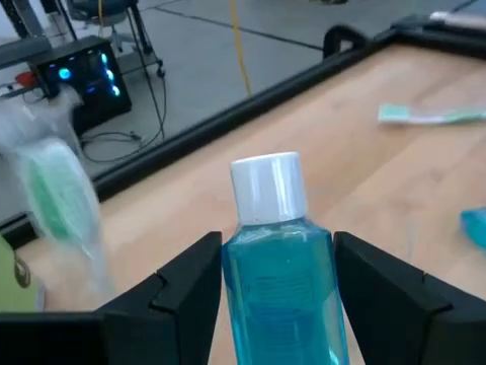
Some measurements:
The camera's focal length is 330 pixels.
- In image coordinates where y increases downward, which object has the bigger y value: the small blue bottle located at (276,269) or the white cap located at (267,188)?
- The small blue bottle
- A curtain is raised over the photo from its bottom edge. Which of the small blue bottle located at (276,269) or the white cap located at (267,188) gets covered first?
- The small blue bottle
